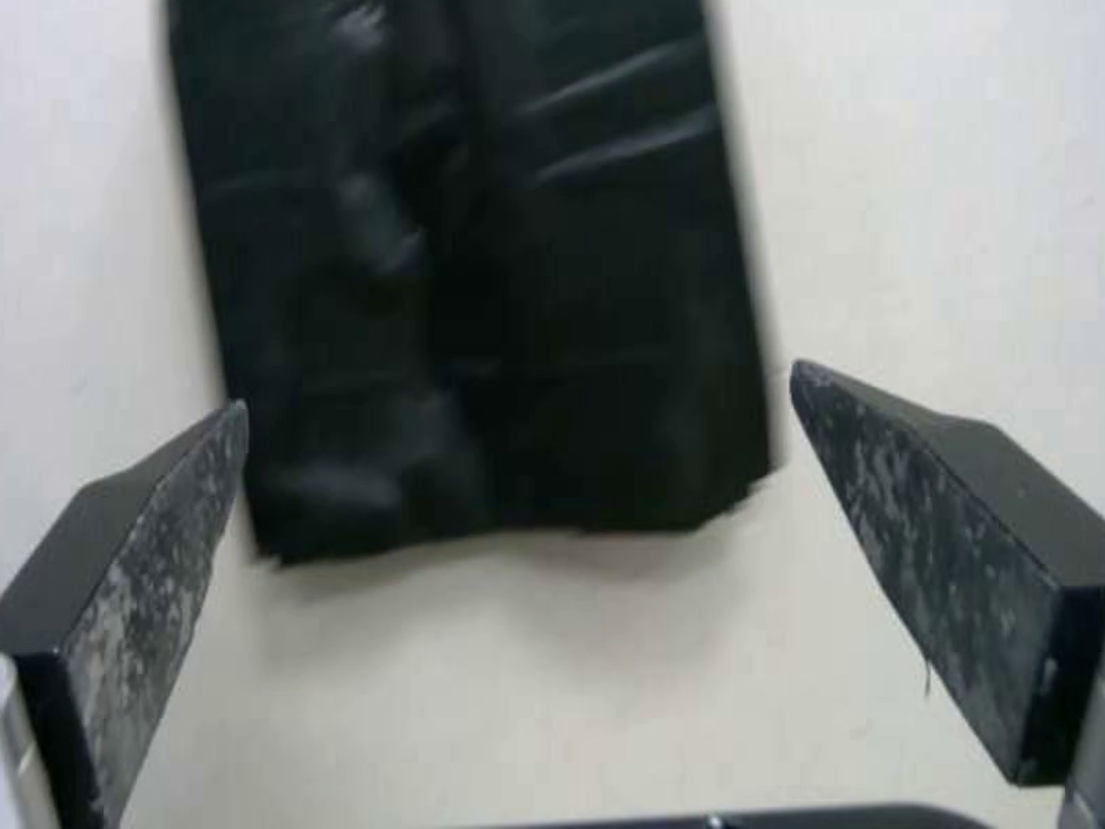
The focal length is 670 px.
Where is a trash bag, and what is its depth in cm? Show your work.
Pixel: (442, 60)
Edge pixels: (200, 226), (723, 142)
Size in the image = √((723 - 200)² + (226 - 142)²) = 530 px
True size ≈ 29.0 cm
Distance = focal length · true size / size in the image = 670 · 29.0 / 530 = 36.7 cm
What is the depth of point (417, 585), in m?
0.467
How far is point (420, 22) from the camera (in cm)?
35.1
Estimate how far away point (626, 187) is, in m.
0.341
